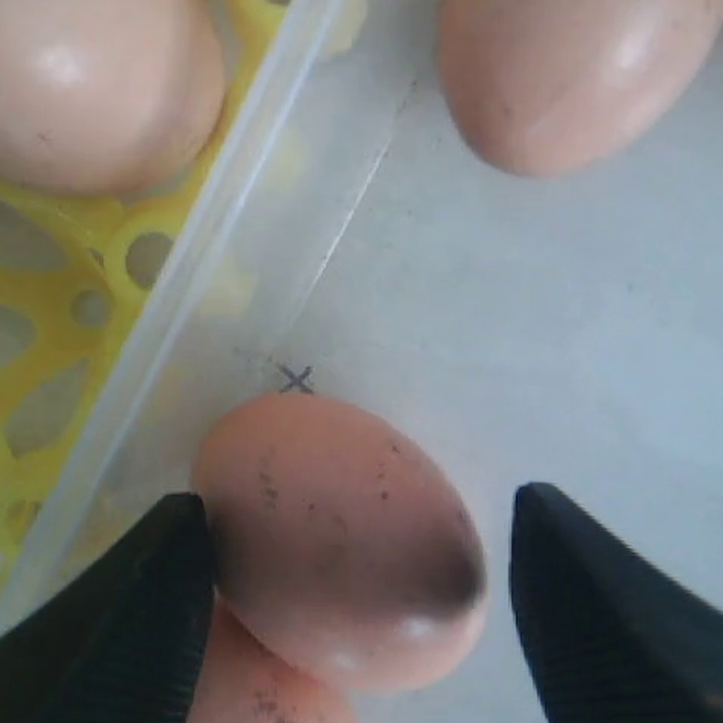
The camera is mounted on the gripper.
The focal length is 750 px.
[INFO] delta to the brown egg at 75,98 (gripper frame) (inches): left: 1.5 / up: 2.7 / forward: 0.3
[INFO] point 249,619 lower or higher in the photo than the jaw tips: lower
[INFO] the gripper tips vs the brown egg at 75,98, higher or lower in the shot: lower
